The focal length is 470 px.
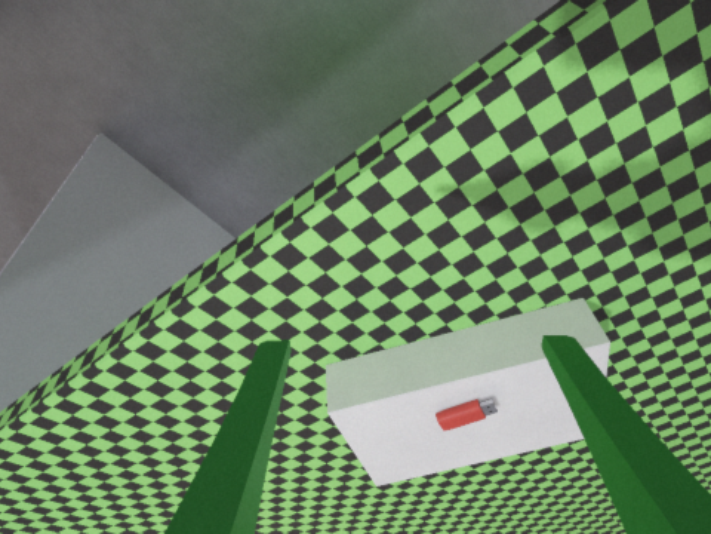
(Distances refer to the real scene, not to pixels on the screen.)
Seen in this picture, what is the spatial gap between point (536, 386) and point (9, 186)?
1424 millimetres

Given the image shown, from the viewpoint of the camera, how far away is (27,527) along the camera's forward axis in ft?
1.551

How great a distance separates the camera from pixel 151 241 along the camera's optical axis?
113.1 centimetres

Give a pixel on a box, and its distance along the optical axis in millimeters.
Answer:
(452,374), 303 millimeters

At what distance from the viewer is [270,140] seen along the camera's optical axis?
48.45 inches

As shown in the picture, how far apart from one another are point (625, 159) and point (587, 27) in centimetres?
7.8

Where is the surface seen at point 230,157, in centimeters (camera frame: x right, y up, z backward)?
(-32.8, 28.6, -125.6)

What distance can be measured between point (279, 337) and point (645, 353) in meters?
0.284

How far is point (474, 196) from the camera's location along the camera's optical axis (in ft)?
0.832

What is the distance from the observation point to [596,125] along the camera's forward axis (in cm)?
23.1

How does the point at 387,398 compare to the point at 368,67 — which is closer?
the point at 387,398

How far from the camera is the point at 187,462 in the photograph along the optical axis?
0.416 metres

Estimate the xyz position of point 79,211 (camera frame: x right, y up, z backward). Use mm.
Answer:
(-572, 115, -1001)

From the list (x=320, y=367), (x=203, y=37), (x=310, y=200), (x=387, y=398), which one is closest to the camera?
(x=310, y=200)

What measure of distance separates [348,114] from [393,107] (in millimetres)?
114

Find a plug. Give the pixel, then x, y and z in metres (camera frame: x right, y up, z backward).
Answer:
(465, 414), at (0.073, -0.097, -0.310)

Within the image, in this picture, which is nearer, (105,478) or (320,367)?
(320,367)

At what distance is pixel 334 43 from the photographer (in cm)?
108.6

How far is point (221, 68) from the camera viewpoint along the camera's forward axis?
110.5 cm
